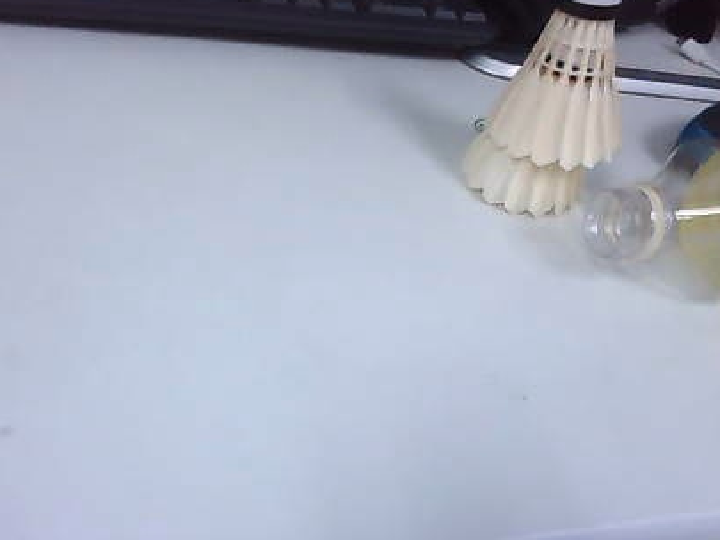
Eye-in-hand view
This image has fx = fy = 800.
does the camera sit more than 40 cm from the spot at (441, 340)
True or false?
Answer:
False.
does the camera sit more than 13 cm from the spot at (344, 528)
True or false?
Answer:
True.
does the camera sit more than 80 cm from the spot at (576, 237)
True or false?
Answer:
False.
does the camera sit more than 40 cm from the spot at (86, 425)
True or false?
Answer:
False.
does the camera sit more than 14 cm from the spot at (594, 286)
True or false?
Answer:
True.
does the camera sit more than 60 cm from the spot at (603, 455)
True or false?
Answer:
False.
distance from camera to the spot at (93, 256)?
Answer:
Approx. 29.1 cm.
For the log: distance between the spot at (603, 455) and the spot at (441, 340)?
Answer:
Approx. 6.9 cm.
